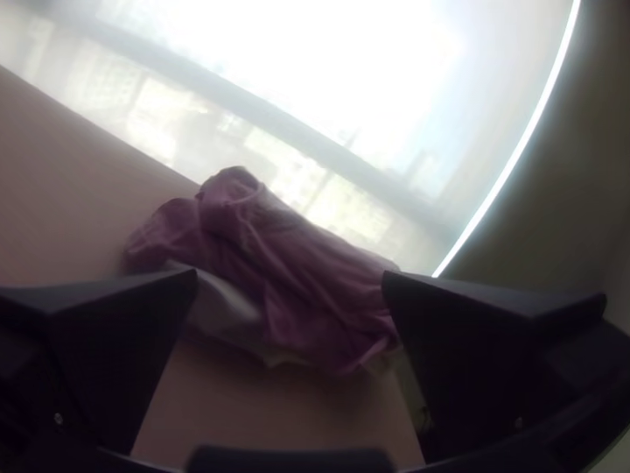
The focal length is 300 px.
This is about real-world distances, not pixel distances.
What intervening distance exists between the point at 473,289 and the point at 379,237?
703 millimetres

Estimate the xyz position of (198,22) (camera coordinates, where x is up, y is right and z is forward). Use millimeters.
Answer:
(490, -265, 526)

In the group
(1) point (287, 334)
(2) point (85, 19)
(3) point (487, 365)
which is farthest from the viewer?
(2) point (85, 19)

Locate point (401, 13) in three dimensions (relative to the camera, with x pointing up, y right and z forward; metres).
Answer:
(0.508, 0.215, 0.539)

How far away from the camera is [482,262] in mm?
801

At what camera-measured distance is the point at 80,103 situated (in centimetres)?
55.3

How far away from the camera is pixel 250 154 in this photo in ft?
2.174

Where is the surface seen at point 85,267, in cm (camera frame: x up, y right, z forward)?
(-3.6, -20.9, 21.7)

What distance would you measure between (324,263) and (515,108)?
0.730 metres

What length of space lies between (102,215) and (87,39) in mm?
628

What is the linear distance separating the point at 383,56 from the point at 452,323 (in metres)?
0.680

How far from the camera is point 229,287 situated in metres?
0.250

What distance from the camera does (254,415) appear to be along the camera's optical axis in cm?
21.3

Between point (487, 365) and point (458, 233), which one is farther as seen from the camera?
point (458, 233)

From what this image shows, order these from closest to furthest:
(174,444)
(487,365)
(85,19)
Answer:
(487,365) < (174,444) < (85,19)

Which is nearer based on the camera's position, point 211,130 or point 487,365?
point 487,365

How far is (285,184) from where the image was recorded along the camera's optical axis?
27.41 inches

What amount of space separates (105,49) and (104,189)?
517 mm

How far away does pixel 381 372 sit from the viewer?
1.145 feet

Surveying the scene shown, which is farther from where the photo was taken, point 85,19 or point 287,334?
point 85,19

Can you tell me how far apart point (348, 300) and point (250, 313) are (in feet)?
0.308

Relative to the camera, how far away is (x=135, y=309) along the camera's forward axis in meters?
0.063

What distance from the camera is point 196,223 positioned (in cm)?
26.3
